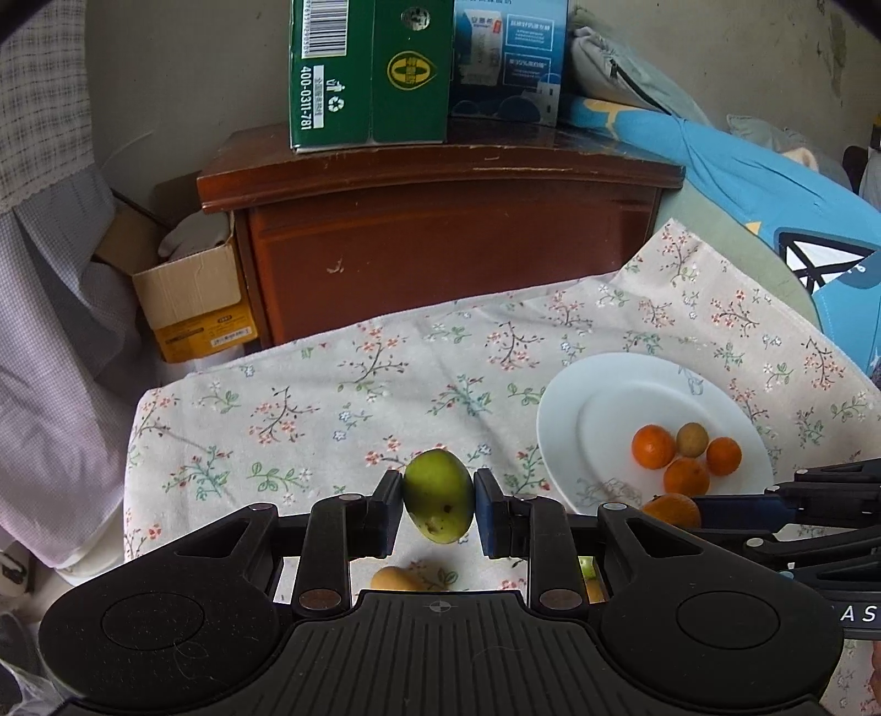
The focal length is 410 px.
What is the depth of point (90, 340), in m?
0.320
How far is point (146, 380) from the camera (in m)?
0.426
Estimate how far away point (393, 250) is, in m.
0.336
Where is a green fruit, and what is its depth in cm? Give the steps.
Position in the image: (439, 496)
Edge pixels: (430, 450), (448, 544)
Apparent span = √((448 − 430)² + (544 − 450)²) = 96 px
Real span ≈ 3.7 cm
Distance = focal length × real span / apparent span = 410 × 3.7 / 96 = 15.8 cm
